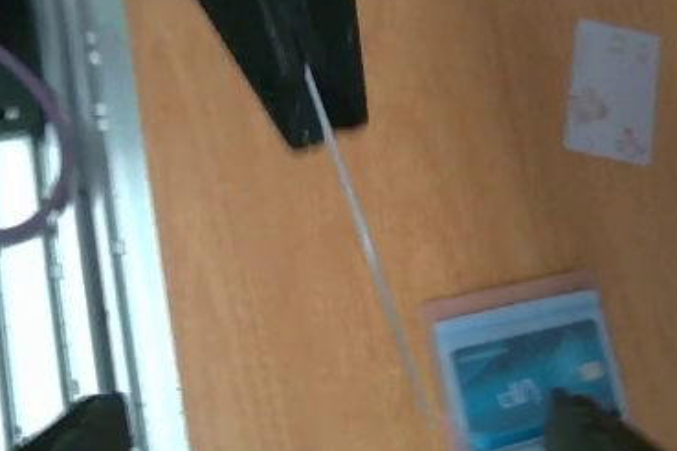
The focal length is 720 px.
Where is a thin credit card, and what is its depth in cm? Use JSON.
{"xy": [510, 374], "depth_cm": 38.9}
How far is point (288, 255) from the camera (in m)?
0.395
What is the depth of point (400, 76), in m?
0.424
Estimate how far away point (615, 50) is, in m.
0.445
